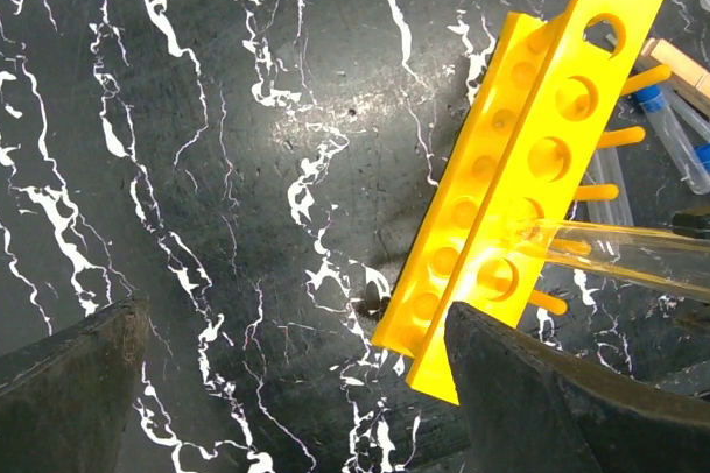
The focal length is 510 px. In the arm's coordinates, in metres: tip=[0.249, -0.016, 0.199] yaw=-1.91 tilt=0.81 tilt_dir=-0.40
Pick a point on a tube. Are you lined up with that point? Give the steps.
Tube: at (632, 255)
Where the gripper would land if lowered vertically: (279, 254)
Error right in the image ≈ 0.093 m
Error up in the image ≈ 0.017 m
Image right, in the arm's axes = (cos(yaw), sin(yaw)) = (cos(-1.91), sin(-1.91)) = (-0.333, -0.943)
Image up, in the arm's axes = (-sin(yaw), cos(yaw)) = (0.943, -0.333)
Move = error right × image right + error up × image up = 0.093 × (-0.333, -0.943) + 0.017 × (0.943, -0.333) = (-0.015, -0.093) m
Goal = tip + move = (0.249, -0.016) + (-0.015, -0.093) = (0.234, -0.109) m
Distance to move = √((-0.015)² + (-0.093)²) = 0.094 m
Lined up (within 0.02 m)? 0.094 ≥ 0.02, so no
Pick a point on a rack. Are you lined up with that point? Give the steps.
Rack: at (529, 162)
Where the gripper would land if lowered vertically: (279, 254)
Error right in the image ≈ 0.121 m
Error up in the image ≈ 0.052 m
Image right, in the arm's axes = (cos(yaw), sin(yaw)) = (cos(-1.91), sin(-1.91)) = (-0.333, -0.943)
Image up, in the arm's axes = (-sin(yaw), cos(yaw)) = (0.943, -0.333)
Move = error right × image right + error up × image up = 0.121 × (-0.333, -0.943) + 0.052 × (0.943, -0.333) = (0.009, -0.131) m
Goal = tip + move = (0.249, -0.016) + (0.009, -0.131) = (0.258, -0.147) m
Distance to move = √(0.009² + (-0.131)²) = 0.131 m
Lined up (within 0.02 m)? 0.131 ≥ 0.02, so no
